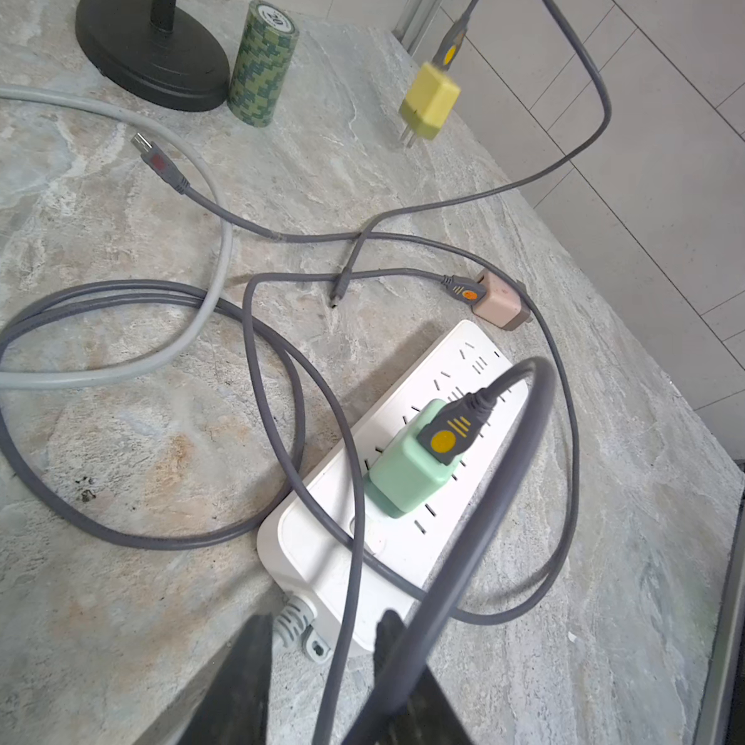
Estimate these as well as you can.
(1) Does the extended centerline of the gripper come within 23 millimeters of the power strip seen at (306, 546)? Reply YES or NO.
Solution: NO
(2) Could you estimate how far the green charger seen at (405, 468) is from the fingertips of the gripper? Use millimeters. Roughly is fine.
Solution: 95
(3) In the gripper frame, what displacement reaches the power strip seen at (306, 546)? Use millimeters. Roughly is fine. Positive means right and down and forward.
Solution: (-8, 51, 71)
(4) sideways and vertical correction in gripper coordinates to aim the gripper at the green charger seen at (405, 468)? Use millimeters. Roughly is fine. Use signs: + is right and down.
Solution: (35, 23)
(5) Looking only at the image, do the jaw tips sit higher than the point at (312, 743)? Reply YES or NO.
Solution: YES
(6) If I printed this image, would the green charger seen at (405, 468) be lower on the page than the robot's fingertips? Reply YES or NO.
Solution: NO
